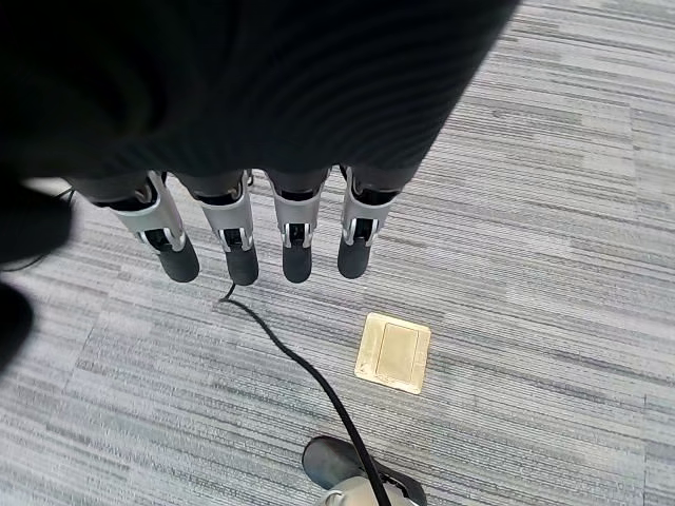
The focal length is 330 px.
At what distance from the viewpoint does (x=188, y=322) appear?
25.65 inches

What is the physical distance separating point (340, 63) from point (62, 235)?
65 mm

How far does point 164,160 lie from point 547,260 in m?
0.748

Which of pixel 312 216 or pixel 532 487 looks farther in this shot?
pixel 532 487

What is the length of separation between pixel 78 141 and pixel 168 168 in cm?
1.7

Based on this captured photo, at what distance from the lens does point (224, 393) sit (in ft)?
1.979

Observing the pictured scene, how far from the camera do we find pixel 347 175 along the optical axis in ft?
0.356

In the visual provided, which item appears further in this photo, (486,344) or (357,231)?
(486,344)

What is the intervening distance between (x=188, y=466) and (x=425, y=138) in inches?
26.09

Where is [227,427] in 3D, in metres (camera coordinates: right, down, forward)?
(-0.165, 0.277, 0.585)

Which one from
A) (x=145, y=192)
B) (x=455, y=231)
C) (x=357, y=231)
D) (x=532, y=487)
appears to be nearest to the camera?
(x=145, y=192)

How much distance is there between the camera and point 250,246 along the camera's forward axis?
155 mm

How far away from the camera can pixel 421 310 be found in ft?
2.054

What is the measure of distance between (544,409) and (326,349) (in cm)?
37.8

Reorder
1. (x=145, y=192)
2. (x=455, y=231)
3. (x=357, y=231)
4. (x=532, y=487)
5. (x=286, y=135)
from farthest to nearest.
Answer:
(x=455, y=231) > (x=532, y=487) > (x=357, y=231) > (x=145, y=192) > (x=286, y=135)

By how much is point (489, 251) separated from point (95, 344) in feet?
2.609

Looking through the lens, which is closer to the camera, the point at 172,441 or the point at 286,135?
the point at 286,135

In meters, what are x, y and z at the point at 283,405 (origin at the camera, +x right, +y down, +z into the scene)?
(-0.068, 0.240, 0.589)

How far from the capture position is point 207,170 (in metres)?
0.071

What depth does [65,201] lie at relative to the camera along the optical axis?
0.066 m

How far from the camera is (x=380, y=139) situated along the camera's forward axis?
0.071 meters

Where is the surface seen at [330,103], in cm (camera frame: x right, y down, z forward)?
(0.2, -3.0, 6.1)

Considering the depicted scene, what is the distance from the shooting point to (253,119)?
61mm
